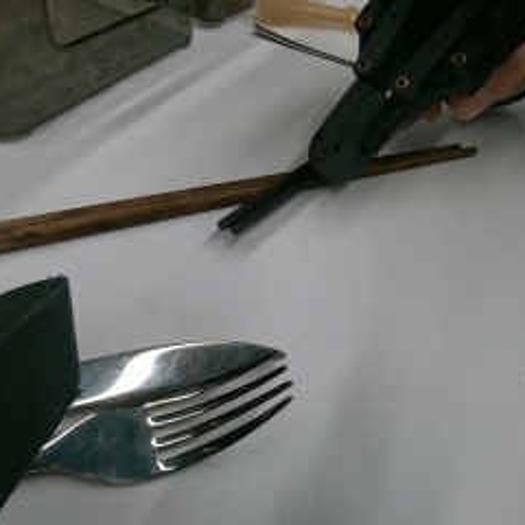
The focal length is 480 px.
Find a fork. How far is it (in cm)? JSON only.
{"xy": [108, 451], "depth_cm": 13.1}
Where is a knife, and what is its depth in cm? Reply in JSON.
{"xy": [127, 377], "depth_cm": 14.6}
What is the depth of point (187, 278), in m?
0.18
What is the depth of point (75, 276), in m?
0.17
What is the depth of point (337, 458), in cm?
14.3
